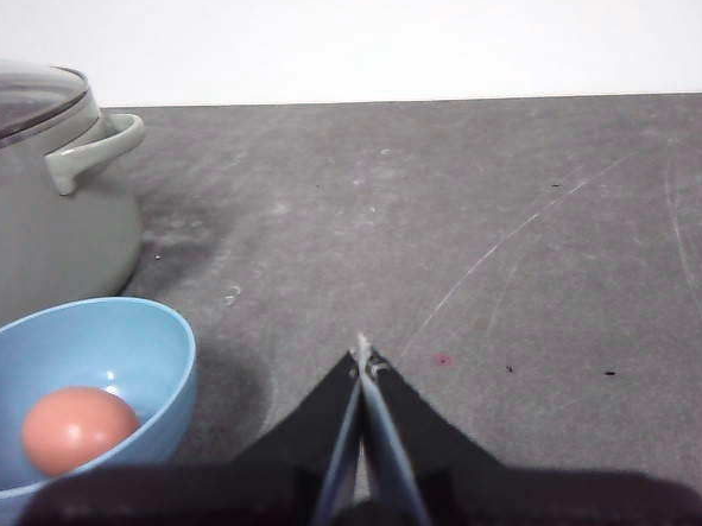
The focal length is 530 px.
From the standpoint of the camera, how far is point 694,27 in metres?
0.648

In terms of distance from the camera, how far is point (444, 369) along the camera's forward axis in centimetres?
30.6

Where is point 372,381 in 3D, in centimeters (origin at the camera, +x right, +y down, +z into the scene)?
(0.4, 2.4, 11.0)

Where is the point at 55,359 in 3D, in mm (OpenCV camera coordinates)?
(-156, 51, 288)

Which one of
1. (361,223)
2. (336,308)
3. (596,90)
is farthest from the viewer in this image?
(596,90)

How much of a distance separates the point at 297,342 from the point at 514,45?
1.797 feet

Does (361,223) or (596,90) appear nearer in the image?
(361,223)

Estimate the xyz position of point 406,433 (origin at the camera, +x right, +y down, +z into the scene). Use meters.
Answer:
(0.009, 0.028, 0.089)

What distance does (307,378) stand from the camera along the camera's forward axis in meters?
0.309

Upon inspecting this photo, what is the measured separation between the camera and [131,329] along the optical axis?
0.293 m

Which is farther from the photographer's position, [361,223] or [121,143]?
[361,223]

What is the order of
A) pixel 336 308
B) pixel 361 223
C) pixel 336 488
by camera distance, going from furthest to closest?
pixel 361 223 → pixel 336 308 → pixel 336 488

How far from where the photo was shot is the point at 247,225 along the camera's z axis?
1.563 feet

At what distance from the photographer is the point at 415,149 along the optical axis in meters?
0.600

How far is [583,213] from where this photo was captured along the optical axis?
44.4cm

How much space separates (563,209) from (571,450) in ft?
0.825

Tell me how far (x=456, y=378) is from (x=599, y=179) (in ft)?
0.975

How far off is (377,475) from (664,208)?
429 mm

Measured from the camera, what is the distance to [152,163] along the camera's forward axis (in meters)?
0.626

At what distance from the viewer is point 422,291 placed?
370 mm

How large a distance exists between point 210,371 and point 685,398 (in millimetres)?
260

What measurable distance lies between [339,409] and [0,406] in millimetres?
245
